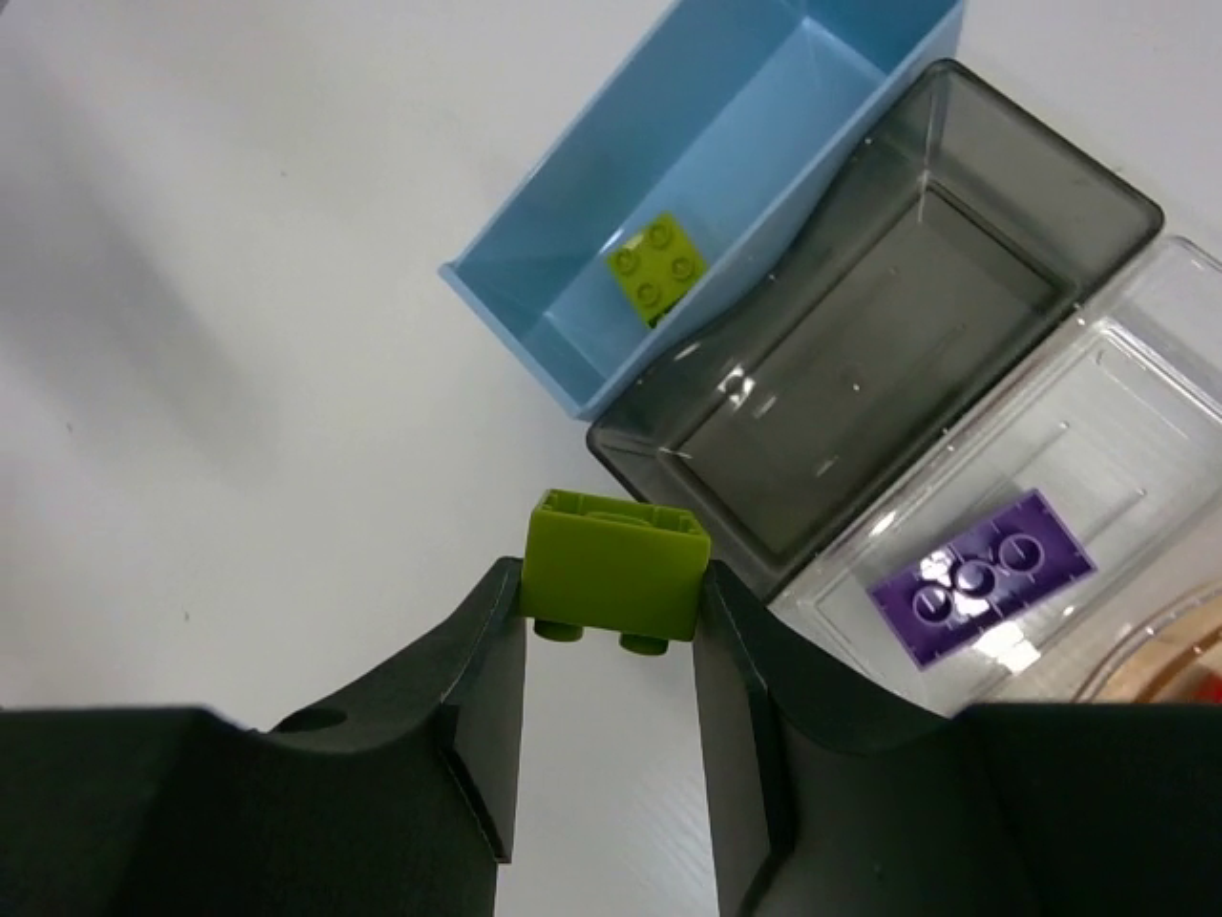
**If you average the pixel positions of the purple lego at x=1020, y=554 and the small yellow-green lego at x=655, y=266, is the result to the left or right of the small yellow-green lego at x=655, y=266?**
right

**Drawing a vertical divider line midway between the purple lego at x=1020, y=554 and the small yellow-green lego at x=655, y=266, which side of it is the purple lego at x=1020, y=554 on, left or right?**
right

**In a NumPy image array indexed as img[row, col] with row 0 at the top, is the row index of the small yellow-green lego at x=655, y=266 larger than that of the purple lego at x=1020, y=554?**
no

